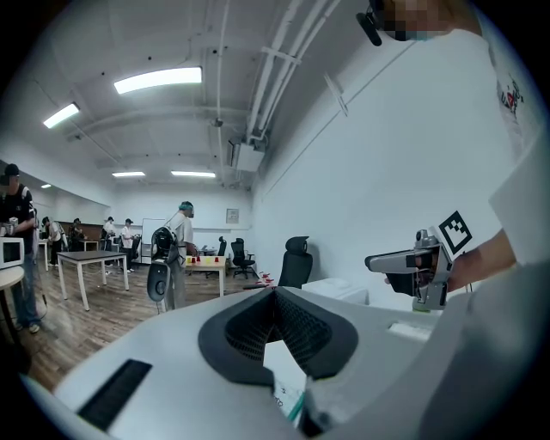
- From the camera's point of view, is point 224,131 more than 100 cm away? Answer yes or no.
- yes
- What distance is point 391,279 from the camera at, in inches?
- 6.7 in
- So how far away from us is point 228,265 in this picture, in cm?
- 456.7 cm
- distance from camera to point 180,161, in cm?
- 334.3 cm
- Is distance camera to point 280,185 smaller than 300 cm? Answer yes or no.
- yes
